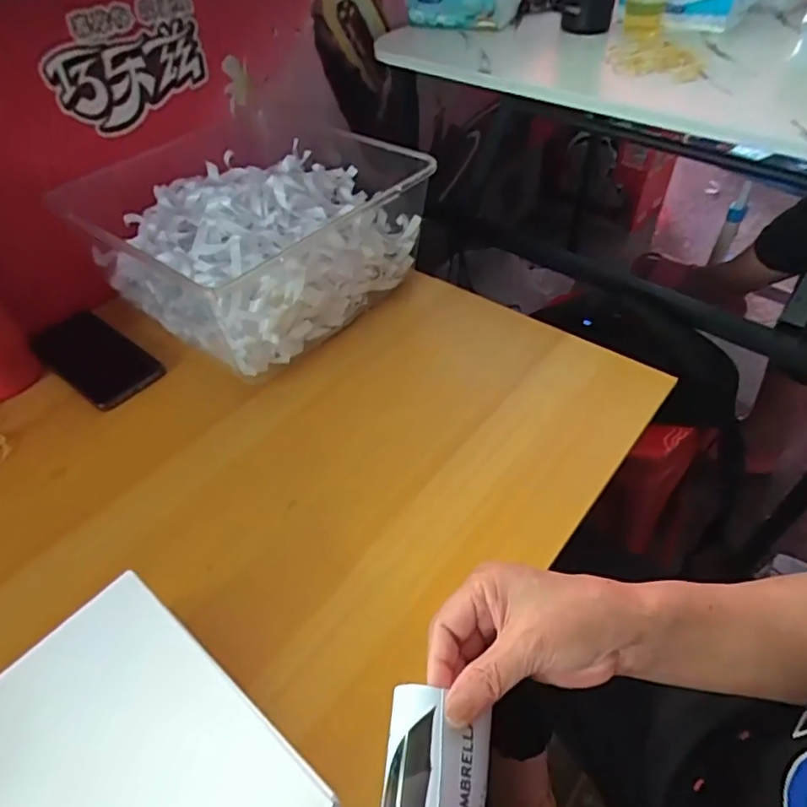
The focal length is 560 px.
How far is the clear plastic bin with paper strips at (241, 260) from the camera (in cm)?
62.7
